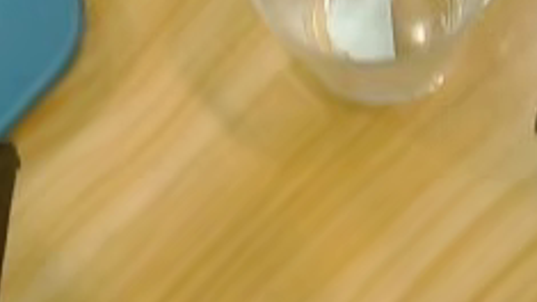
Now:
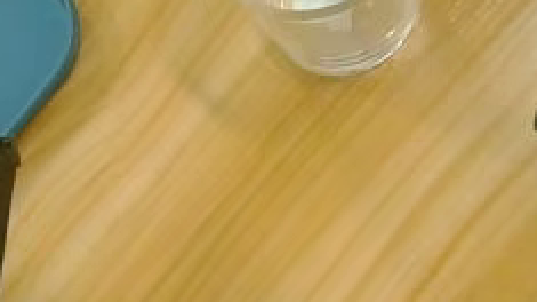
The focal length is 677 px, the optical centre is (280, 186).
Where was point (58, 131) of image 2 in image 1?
[55, 131]
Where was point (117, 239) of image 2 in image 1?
[114, 256]
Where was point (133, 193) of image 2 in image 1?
[134, 208]
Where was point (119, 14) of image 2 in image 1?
[131, 7]
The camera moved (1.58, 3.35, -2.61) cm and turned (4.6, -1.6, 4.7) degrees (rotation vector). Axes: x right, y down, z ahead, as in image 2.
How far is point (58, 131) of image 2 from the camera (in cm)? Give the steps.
Match in image 1: (55, 131)
Lens distortion: small
Without the rotation = (55, 131) rotated by (-4.6, 1.6, -4.7) degrees = (75, 203)
Disparity in y = 203 - 131 = 72 px
Pixels from centre = 203 - 186 = 17 px
Depth = (focal length * move down - pixels from centre * move ahead) / disparity = (677 * 3.35 - 17 * (-2.61)) / 72 = (2267.95 - (-44.37)) / 72 = 2312.32 / 72 = 32.1 cm
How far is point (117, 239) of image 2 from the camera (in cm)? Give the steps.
Match in image 1: (114, 256)
Lens distortion: small
Without the rotation = (114, 256) rotated by (-4.6, 1.6, -4.7) degrees = (141, 324)
Disparity in y = 324 - 239 = 85 px
Pixels from centre = 324 - 186 = 138 px
Depth = (focal length * move down - pixels from centre * move ahead) / disparity = (677 * 3.35 - 138 * (-2.61)) / 85 = (2267.95 - (-360.18)) / 85 = 2628.13 / 85 = 30.9 cm
